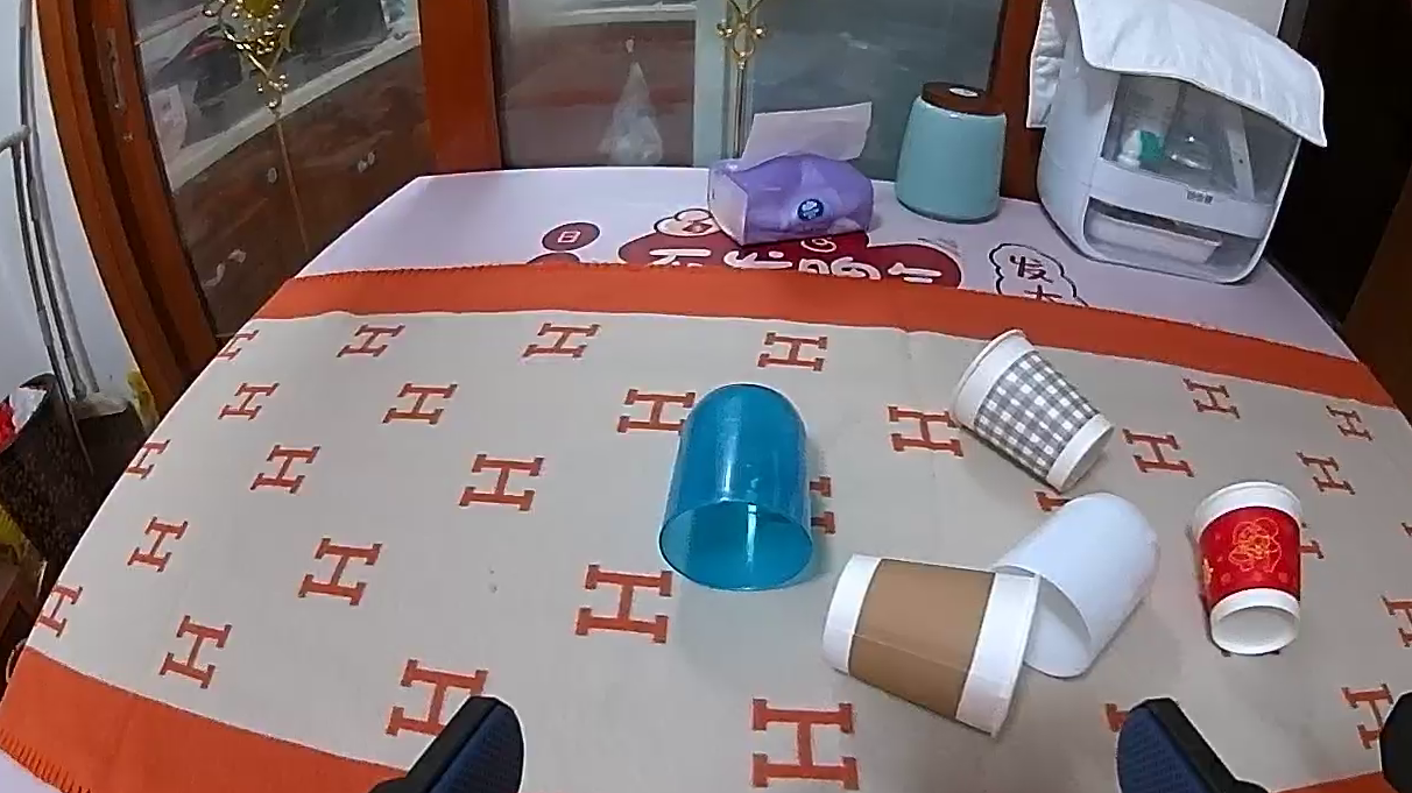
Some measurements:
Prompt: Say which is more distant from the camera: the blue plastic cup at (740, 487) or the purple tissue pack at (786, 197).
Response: purple tissue pack

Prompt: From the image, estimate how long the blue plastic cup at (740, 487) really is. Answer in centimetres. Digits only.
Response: 10.9

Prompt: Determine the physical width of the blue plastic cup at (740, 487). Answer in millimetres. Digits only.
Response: 70

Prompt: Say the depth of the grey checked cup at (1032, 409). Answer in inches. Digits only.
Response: 16.0

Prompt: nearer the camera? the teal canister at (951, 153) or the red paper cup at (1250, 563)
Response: red paper cup

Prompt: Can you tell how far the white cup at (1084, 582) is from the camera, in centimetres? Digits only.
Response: 31.1

